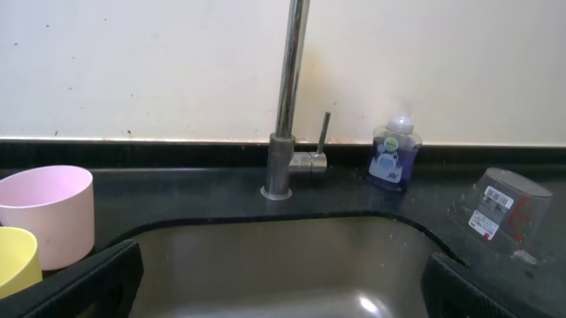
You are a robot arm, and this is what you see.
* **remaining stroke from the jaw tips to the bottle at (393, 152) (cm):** 37.0
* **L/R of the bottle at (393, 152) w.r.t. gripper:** right
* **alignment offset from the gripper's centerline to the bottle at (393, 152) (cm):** right by 18.3, then down by 14.5
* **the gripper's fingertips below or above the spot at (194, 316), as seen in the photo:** above
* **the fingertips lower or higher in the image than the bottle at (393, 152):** lower
